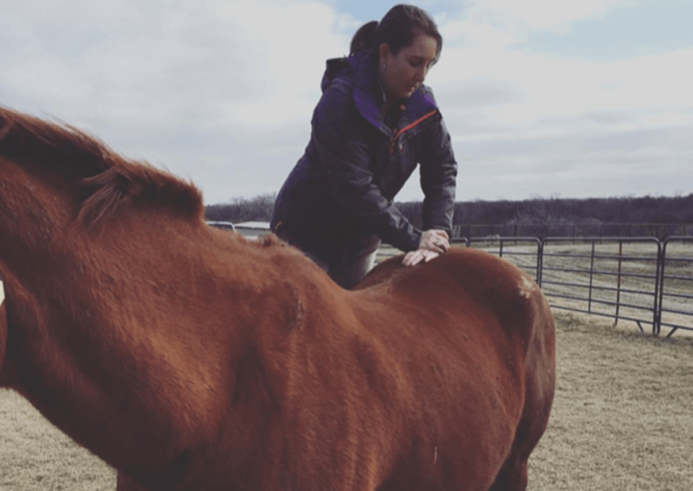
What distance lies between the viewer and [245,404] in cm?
118

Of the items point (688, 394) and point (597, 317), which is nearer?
point (688, 394)

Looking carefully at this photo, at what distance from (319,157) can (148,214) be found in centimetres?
120

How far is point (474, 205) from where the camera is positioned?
5541 cm

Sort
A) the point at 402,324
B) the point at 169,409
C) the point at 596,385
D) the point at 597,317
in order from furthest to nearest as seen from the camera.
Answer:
the point at 597,317 > the point at 596,385 > the point at 402,324 > the point at 169,409

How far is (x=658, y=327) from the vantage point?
923 centimetres

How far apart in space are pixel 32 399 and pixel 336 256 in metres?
1.50

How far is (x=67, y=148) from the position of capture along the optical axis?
1097mm

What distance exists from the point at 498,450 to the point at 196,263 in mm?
1213

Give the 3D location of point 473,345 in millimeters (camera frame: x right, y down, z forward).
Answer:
(403, 317, 1915)

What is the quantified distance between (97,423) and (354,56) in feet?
5.49

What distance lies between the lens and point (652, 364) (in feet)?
23.9

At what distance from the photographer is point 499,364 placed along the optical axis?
6.63 feet

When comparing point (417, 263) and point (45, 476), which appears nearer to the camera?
point (417, 263)

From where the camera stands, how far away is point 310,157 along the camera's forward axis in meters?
2.36

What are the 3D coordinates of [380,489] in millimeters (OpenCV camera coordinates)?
(85, 611, 1507)

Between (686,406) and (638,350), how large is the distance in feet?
8.43

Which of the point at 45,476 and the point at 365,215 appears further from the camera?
the point at 45,476

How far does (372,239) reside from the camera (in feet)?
8.23

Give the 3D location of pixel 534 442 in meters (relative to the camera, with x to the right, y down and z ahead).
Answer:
(0.74, 0.78, 2.37)

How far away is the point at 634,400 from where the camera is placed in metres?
5.86

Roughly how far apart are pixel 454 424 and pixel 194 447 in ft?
2.69

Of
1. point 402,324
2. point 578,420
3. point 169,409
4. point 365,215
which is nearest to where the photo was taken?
point 169,409
